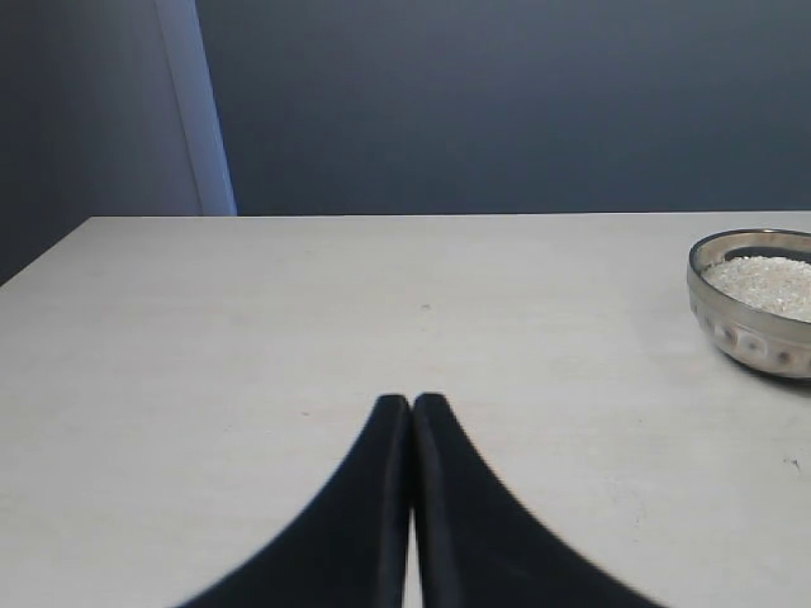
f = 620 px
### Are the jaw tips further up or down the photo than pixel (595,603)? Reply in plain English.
In the photo, the jaw tips appear further up.

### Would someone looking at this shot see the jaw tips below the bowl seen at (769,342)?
Yes.

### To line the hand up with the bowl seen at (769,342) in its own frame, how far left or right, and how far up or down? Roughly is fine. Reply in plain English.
The gripper should go 236 mm to the right and 112 mm down.

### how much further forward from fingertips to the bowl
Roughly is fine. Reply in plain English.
267 mm more.

